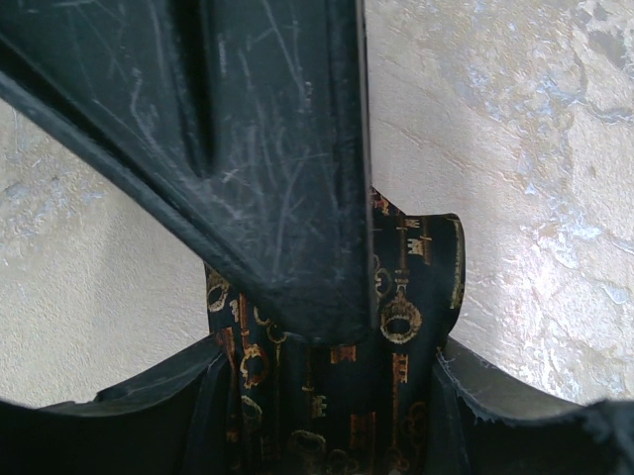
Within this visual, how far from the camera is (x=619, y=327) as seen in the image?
0.146 m

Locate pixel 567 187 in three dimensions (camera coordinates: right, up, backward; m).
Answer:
(0.101, 0.020, -0.164)

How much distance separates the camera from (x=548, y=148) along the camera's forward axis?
16.9 centimetres

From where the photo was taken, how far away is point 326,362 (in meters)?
0.092

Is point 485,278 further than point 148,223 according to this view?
No

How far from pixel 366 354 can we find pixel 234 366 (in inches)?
1.15

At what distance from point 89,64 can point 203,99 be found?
0.67 inches

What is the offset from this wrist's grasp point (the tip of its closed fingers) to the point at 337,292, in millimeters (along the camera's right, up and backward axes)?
(-4, 16, 78)

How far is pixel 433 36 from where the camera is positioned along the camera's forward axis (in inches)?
7.55

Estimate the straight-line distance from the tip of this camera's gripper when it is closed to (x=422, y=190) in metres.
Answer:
0.061

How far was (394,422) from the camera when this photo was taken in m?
0.093

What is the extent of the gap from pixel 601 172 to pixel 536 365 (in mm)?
84

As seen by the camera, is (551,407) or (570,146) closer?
(551,407)

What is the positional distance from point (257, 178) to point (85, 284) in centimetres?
13.7

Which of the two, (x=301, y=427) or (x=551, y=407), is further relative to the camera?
(x=301, y=427)

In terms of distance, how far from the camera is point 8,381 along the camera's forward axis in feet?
0.546

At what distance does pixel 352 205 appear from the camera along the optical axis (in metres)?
0.066

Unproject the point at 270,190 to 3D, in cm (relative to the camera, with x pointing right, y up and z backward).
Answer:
(-0.7, 0.7, -6.7)

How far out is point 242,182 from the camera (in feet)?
0.220

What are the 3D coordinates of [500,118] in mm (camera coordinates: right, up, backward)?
(79, 51, -176)

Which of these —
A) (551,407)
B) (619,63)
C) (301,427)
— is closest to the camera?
(551,407)

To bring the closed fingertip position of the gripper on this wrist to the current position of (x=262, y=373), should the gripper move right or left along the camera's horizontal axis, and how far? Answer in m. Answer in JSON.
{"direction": "left", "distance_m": 0.019}

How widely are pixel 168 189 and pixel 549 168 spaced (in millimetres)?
155

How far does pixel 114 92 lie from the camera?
6.6 centimetres

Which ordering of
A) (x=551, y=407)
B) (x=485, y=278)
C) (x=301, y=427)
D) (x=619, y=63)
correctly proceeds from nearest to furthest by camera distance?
(x=551, y=407) → (x=301, y=427) → (x=485, y=278) → (x=619, y=63)

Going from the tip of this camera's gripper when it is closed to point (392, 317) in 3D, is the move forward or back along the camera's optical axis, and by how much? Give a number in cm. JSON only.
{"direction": "back", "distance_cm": 5.5}

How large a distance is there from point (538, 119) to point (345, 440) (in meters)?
0.153
